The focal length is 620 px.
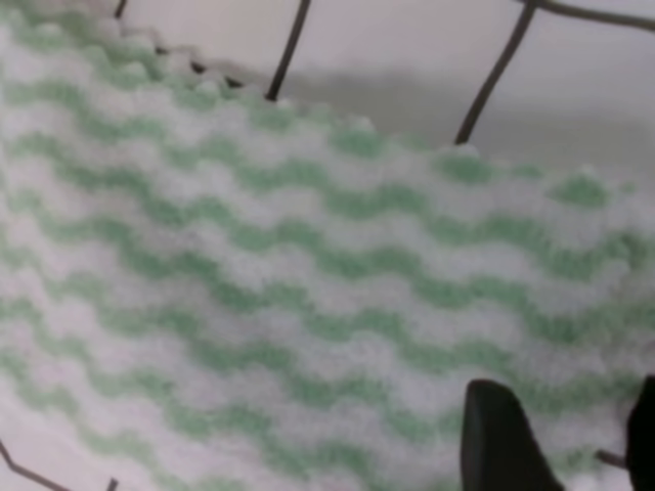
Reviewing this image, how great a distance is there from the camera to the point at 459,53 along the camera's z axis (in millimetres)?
140

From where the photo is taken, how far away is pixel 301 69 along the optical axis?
15.3cm

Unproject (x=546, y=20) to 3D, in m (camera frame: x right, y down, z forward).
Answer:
(0.049, -0.052, 0.134)

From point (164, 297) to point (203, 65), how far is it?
0.197 ft

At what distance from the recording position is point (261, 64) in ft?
0.512

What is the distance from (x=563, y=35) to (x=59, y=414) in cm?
15.2

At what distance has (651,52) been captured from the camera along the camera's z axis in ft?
0.419

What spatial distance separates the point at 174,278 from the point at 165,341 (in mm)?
15

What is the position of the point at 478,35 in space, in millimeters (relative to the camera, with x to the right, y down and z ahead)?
(36, -51, 139)

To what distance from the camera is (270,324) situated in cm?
15.0

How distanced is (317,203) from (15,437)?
0.118 m

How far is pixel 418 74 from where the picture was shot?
0.144 m

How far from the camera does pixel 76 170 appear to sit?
16.2 cm

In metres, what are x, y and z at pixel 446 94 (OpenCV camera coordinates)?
(0.030, -0.038, 0.142)

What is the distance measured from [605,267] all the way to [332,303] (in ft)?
0.196

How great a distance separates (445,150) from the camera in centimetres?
14.1

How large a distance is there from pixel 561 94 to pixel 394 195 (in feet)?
0.135

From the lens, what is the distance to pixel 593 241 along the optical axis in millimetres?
133
